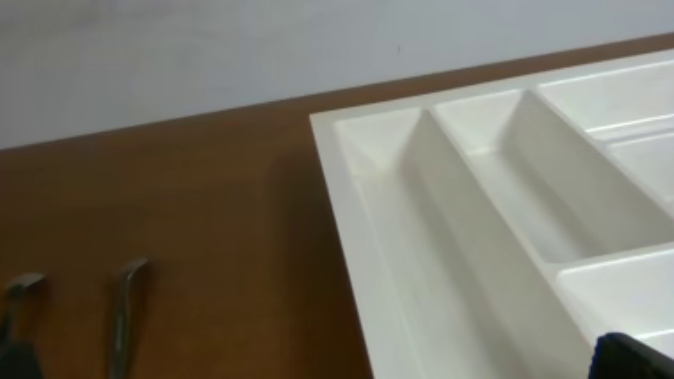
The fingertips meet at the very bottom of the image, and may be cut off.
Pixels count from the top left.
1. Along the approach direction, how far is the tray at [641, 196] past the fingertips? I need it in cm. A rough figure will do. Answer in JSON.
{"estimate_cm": 21}
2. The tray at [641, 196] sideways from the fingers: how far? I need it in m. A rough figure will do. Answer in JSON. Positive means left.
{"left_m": -0.18}
